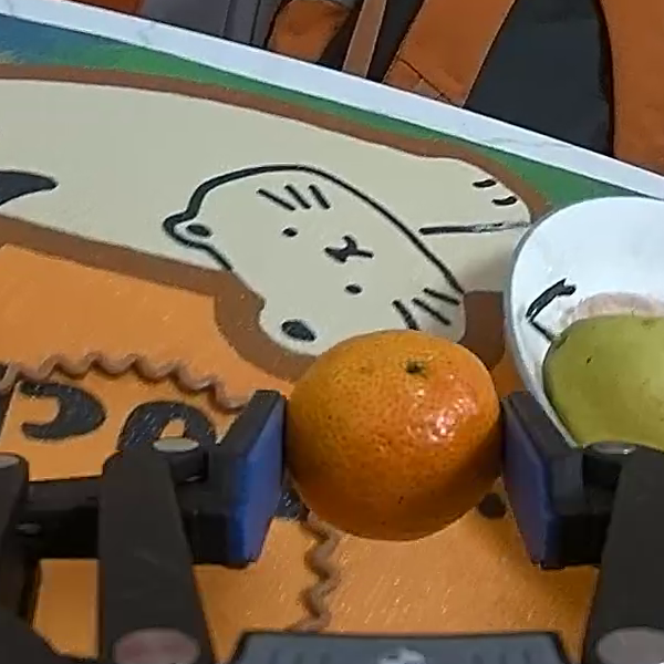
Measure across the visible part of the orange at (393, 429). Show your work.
True span ≈ 3.6 cm
Opposite edges: (393, 331), (393, 539)
Span in pixels = 539 − 331 = 208 px
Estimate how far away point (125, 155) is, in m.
0.34
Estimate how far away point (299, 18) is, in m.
0.68
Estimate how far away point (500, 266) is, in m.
0.36
